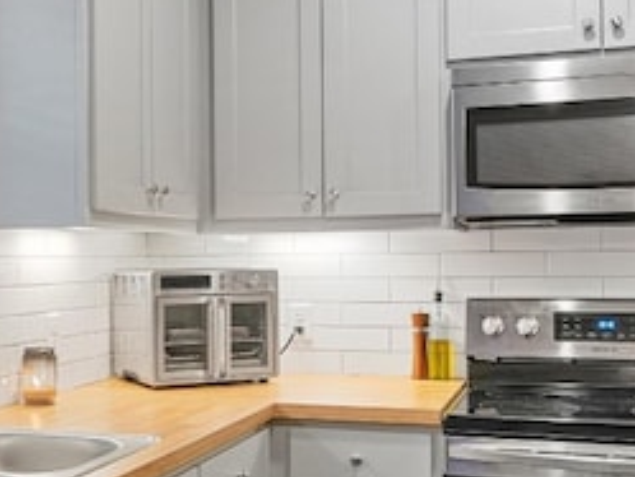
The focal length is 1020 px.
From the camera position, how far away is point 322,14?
318 centimetres

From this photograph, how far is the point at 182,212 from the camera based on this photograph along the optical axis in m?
3.10

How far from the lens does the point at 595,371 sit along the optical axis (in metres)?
3.07

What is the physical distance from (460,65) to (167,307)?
1111 mm

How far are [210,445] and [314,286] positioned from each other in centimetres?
127

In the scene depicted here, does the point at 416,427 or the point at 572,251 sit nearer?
the point at 416,427

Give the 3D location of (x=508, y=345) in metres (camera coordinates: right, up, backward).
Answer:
(0.55, -0.32, -3.10)

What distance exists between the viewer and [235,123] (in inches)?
128

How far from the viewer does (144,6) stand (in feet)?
9.34

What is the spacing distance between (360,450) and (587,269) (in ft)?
3.32

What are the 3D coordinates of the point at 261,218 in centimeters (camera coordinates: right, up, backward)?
(-18, 6, -322)

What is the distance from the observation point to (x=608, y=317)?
10.0 ft

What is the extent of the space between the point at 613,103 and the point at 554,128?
0.16 m

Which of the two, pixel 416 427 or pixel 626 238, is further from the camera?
pixel 626 238

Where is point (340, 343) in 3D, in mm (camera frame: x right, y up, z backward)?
(70, -349, -3435)

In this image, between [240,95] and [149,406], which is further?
[240,95]

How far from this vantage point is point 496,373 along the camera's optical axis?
3.13 m

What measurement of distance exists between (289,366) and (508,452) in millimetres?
1036

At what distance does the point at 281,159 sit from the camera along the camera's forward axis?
10.5 ft

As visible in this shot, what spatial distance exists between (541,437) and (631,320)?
60 cm

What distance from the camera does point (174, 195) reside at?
304cm
